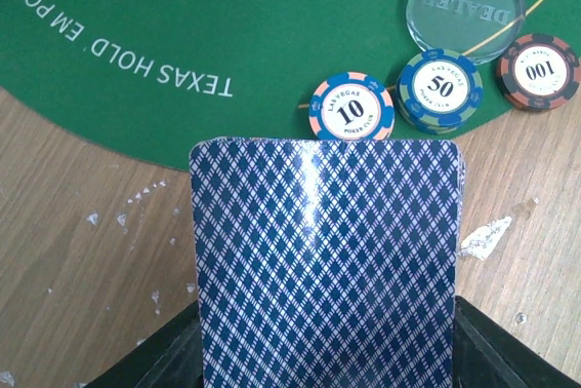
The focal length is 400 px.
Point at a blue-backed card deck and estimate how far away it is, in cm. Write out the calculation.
Position in the image: (326, 240)
Edges: (198, 279), (454, 279)
Apparent span = 454 - 198 = 256 px
Actual span ~ 5.0 cm
Distance from the camera = focal length * actual span / apparent span = 400 * 5.0 / 256 = 7.8 cm
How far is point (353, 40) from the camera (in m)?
0.21
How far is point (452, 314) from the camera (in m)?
0.08
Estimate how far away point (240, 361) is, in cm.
7.9
